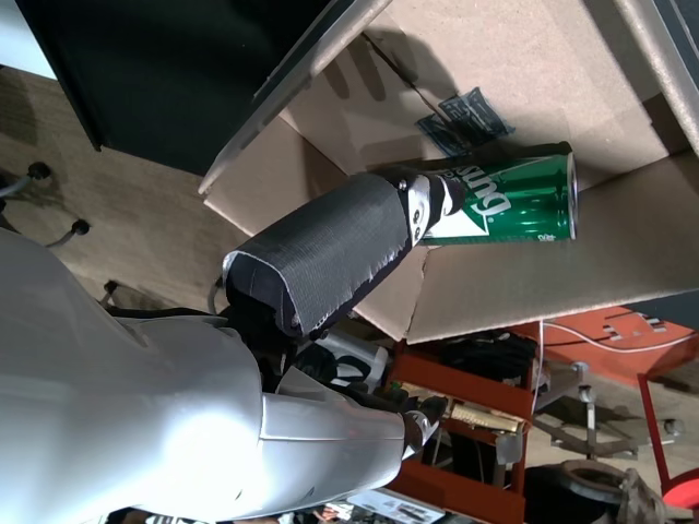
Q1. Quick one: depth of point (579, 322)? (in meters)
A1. 1.519m

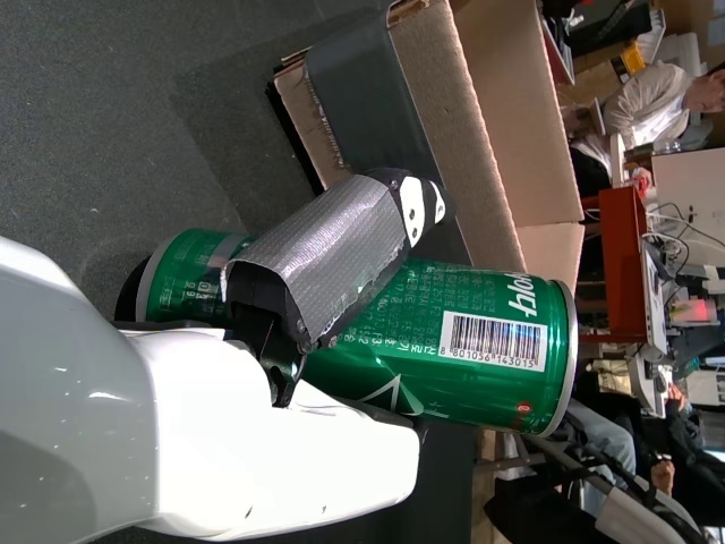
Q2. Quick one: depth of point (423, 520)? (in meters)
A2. 0.293m

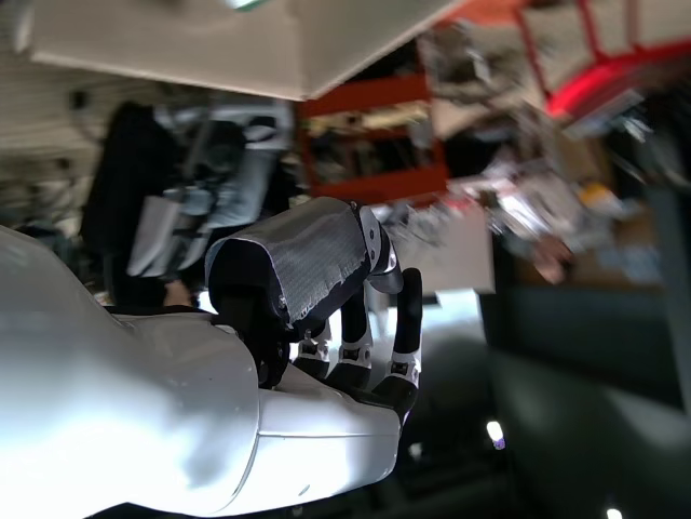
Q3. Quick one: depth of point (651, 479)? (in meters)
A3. 2.954m

